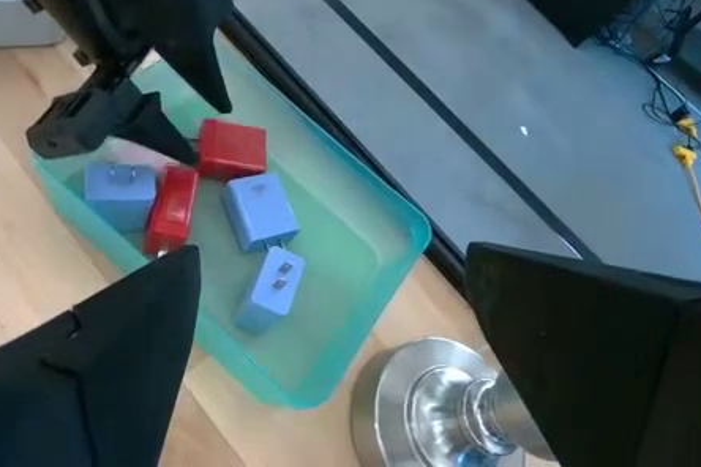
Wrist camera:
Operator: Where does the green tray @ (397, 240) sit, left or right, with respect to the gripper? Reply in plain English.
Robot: To center on the green tray @ (397, 240), the arm must translate right.
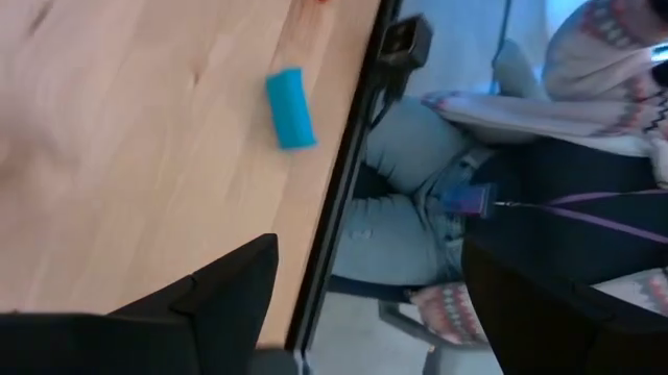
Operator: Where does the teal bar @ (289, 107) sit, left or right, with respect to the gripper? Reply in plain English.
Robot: To center on the teal bar @ (289, 107), the arm must translate left.
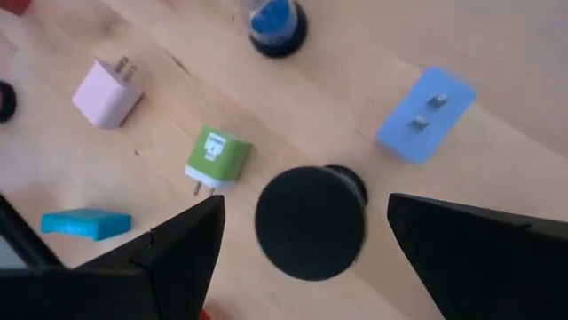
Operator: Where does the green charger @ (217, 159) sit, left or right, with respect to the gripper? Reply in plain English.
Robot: To center on the green charger @ (217, 159), the arm must translate left.
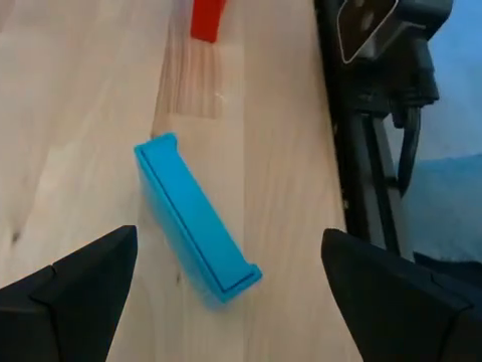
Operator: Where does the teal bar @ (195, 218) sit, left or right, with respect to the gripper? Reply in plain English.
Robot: To center on the teal bar @ (195, 218), the arm must translate left.
